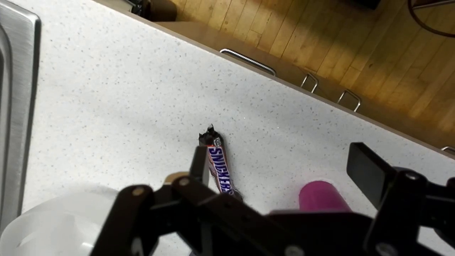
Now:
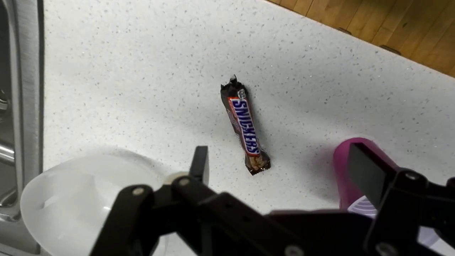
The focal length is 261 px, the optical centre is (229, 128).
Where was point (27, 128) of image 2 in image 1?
[11, 165]
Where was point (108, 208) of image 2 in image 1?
[86, 243]
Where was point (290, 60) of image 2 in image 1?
[260, 113]
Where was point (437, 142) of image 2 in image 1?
hidden
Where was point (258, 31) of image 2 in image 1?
[233, 89]
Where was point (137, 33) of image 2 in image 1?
[125, 85]
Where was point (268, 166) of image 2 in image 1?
hidden
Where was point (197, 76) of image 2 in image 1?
[178, 124]
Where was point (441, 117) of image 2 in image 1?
hidden
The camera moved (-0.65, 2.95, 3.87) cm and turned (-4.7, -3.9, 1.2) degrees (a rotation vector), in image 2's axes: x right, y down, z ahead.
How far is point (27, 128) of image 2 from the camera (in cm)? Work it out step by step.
In image 1: (11, 165)
Lens distortion: small
Corrected for the turn = (11, 165) rotated by (4.7, 3.9, -1.2) degrees = (42, 146)
Disparity in y = 146 − 128 = 18 px
Pixels from centre = 146 − 128 = 18 px
Depth = (focal length × move down − pixels from centre × move ahead) ÷ disparity = (261 × 2.95 − 18 × 3.87) ÷ 18 = (769.95 − 69.66) ÷ 18 = 700.29 ÷ 18 = 38.9 cm
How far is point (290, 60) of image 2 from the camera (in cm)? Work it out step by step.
In image 1: (260, 113)
Lens distortion: small
Corrected for the turn = (260, 113) rotated by (4.7, 3.9, -1.2) degrees = (278, 90)
Disparity in y = 90 − 60 = 30 px
Pixels from centre = 90 − 128 = -38 px
Depth = (focal length × move down − pixels from centre × move ahead) ÷ disparity = (261 × 2.95 − (-38) × 3.87) ÷ 30 = (769.95 − (-147.06)) ÷ 30 = 917.01 ÷ 30 = 30.6 cm
